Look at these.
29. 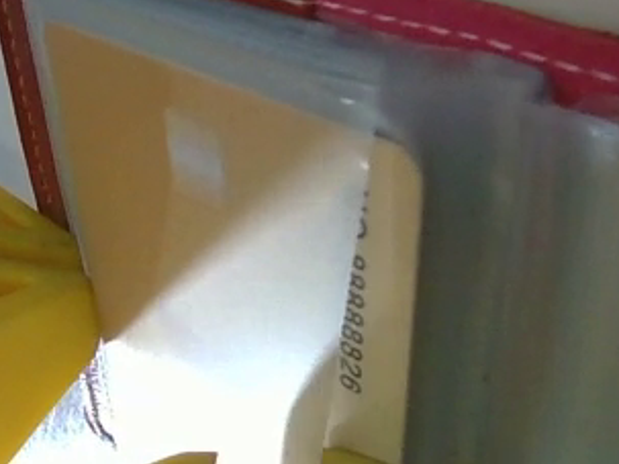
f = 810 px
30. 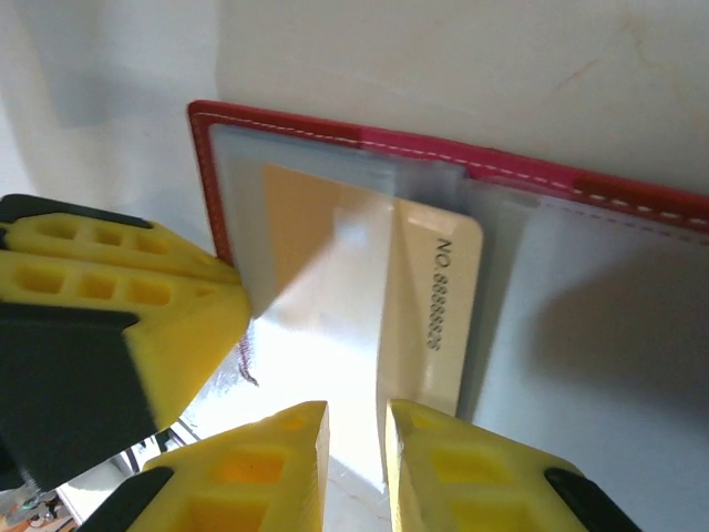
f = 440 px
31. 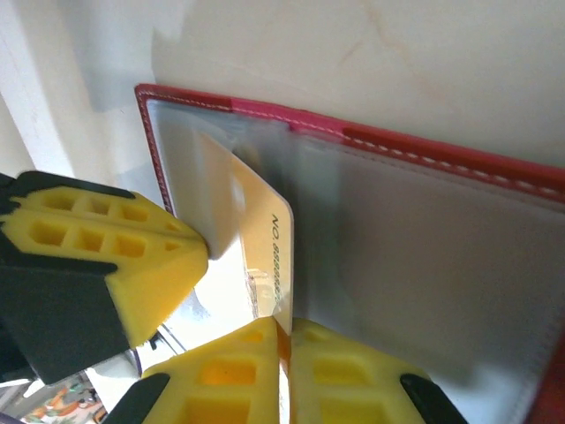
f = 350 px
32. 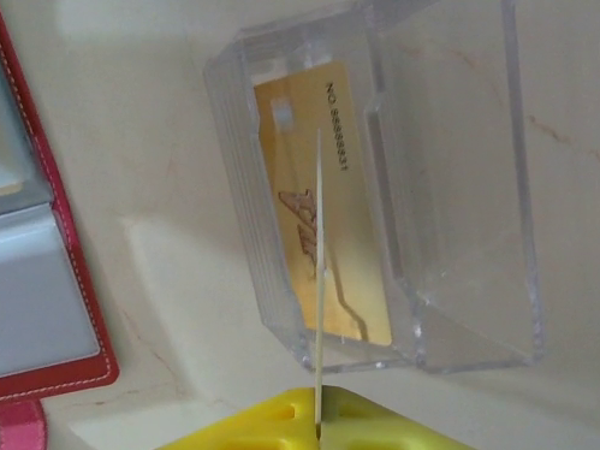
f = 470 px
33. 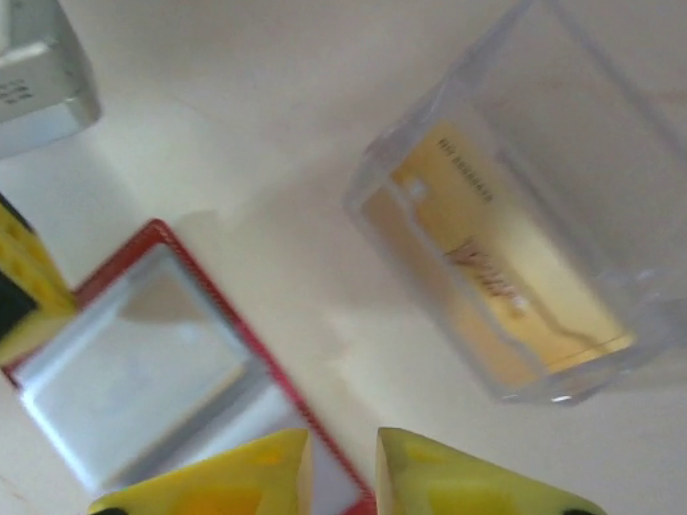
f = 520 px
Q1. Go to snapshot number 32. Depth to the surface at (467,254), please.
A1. 18.3 cm

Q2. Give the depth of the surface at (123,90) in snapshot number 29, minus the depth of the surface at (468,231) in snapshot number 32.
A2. -9.2 cm

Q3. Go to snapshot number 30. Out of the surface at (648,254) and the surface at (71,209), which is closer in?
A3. The surface at (648,254)

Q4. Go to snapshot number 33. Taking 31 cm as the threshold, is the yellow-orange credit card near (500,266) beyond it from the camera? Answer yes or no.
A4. No

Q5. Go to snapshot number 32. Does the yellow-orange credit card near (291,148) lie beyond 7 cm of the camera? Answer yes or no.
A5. Yes

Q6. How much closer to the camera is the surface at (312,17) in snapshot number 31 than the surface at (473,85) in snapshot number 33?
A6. 13.5 cm

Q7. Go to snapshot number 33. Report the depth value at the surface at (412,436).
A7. 8.5 cm

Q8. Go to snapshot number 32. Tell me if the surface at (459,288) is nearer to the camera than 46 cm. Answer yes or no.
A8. Yes

